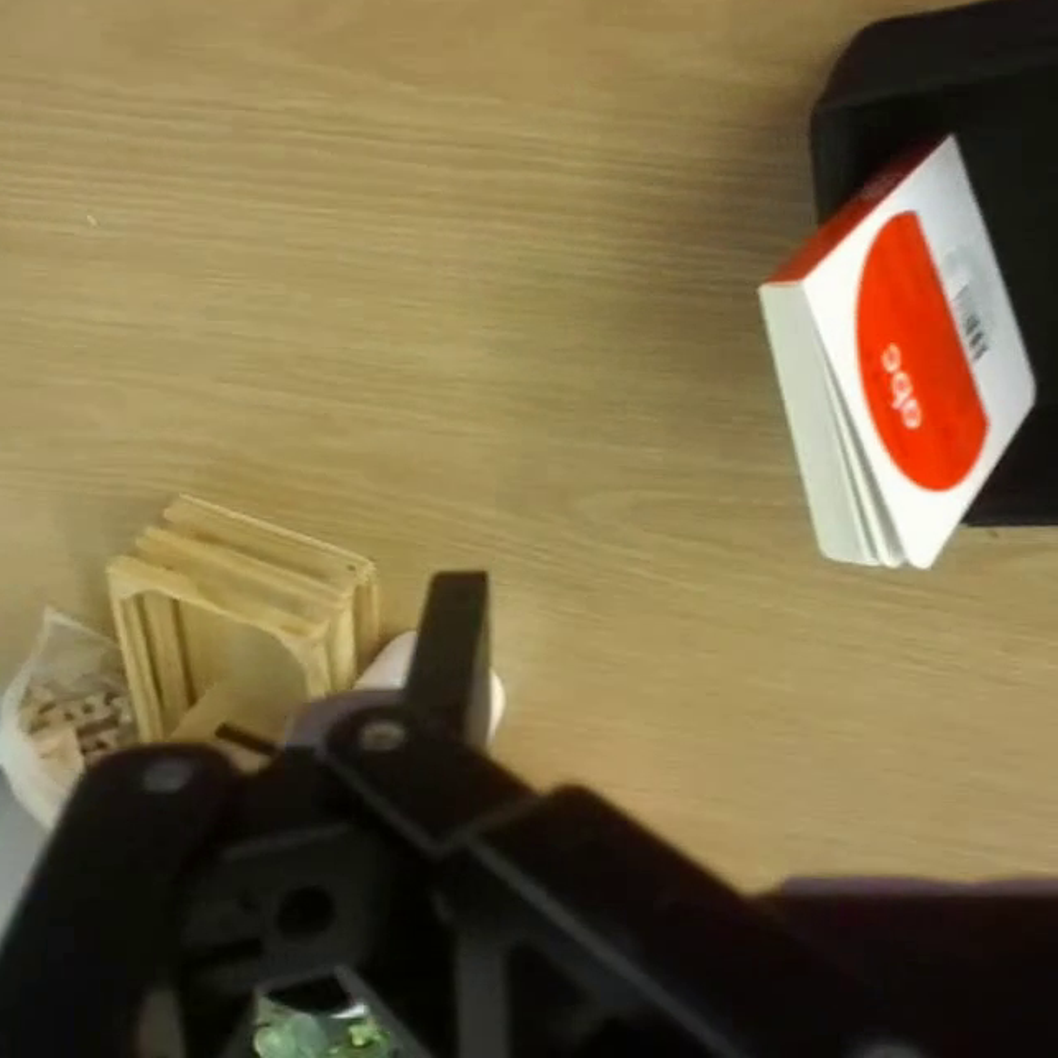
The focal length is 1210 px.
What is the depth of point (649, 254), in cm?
42.9
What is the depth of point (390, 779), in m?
0.11
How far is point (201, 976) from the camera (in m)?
0.10
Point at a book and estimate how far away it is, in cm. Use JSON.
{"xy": [897, 348], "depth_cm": 33.5}
